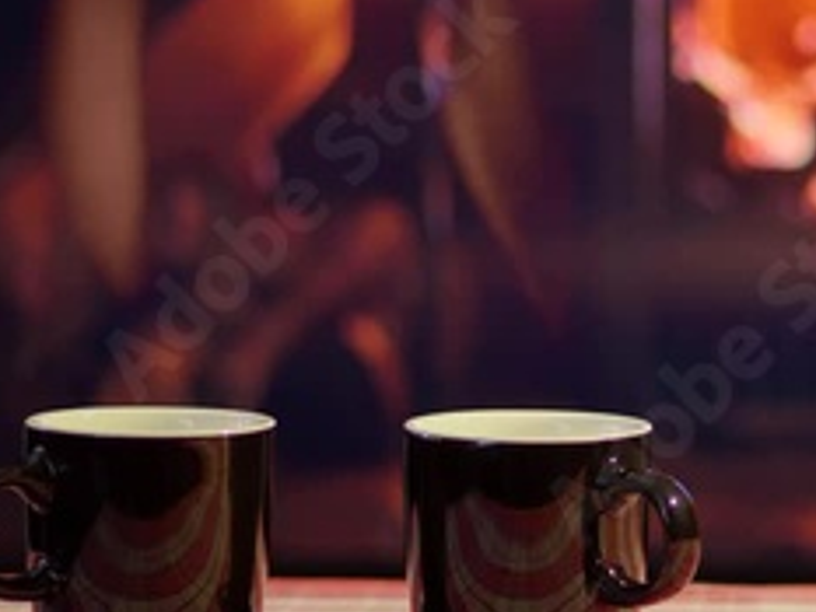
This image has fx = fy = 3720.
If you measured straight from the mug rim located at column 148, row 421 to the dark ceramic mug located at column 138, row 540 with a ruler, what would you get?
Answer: 0.3 ft
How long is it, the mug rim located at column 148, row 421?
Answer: 0.3 ft
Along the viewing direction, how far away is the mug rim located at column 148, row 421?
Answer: 4.2 ft
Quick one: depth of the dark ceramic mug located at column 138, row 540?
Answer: 4.0 ft
